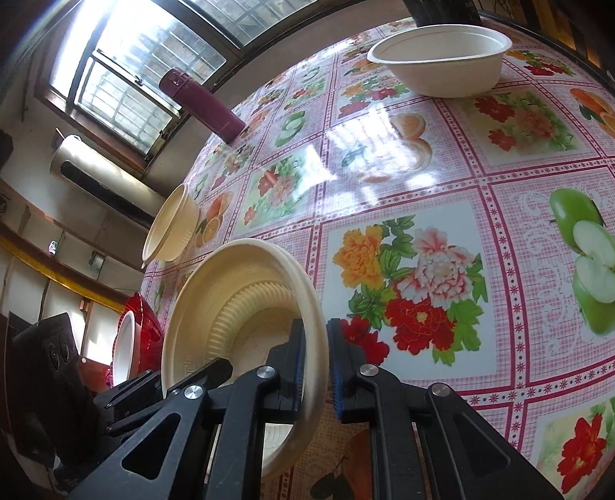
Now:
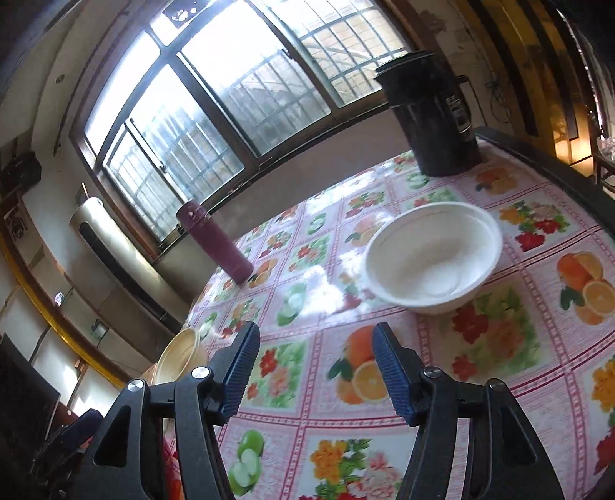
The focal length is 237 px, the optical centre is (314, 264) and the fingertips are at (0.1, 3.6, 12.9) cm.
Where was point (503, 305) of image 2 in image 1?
[525, 102]
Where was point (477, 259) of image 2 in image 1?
[487, 52]
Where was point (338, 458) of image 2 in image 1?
[375, 249]
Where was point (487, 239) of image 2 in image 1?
[495, 45]
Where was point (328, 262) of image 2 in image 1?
[328, 91]
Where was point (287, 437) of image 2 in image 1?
[299, 244]
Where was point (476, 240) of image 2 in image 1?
[484, 48]
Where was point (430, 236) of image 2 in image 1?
[437, 47]
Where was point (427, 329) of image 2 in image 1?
[449, 110]
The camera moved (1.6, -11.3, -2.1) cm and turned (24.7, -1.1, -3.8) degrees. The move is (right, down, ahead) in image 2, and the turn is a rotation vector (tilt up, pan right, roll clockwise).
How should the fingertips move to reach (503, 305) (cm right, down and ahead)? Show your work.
Match in image 1: (525, 102)
Lens distortion: too large to triangulate
Estimated depth ≈ 16.6 cm
Right of the camera ≈ 17.7 cm
Down from the camera ≈ 3.9 cm
From the fingertips = (right, down, depth) − fingertips = (17.7, 3.9, 16.6) − (0.1, 3.6, 12.9) = (17.6, 0.3, 3.7) cm
If I closed now, would that point be between the fingertips? no
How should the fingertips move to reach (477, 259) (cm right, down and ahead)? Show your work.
Match in image 1: (487, 52)
Lens distortion: too large to triangulate
Estimated depth ≈ 20.8 cm
Right of the camera ≈ 17.3 cm
Down from the camera ≈ -0.6 cm
From the fingertips = (right, down, depth) − fingertips = (17.3, -0.6, 20.8) − (0.1, 3.6, 12.9) = (17.2, -4.2, 7.9) cm
If I closed now, would that point be between the fingertips? no
